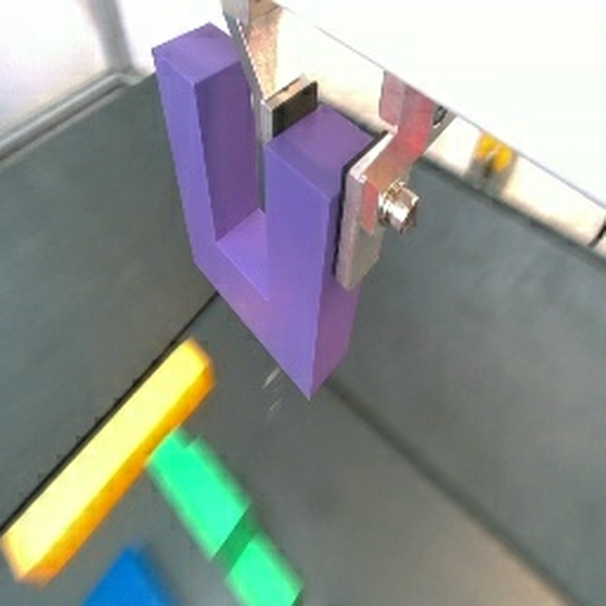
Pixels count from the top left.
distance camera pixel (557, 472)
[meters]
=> Roughly 0.324 m.
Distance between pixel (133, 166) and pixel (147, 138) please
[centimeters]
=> Straight line: 3.2 cm.
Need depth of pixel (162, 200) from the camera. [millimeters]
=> About 446 mm.
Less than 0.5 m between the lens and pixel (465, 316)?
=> yes
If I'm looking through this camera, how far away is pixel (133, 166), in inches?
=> I'd estimate 16.7 in.
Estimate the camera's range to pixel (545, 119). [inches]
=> 2.4 in, roughly.
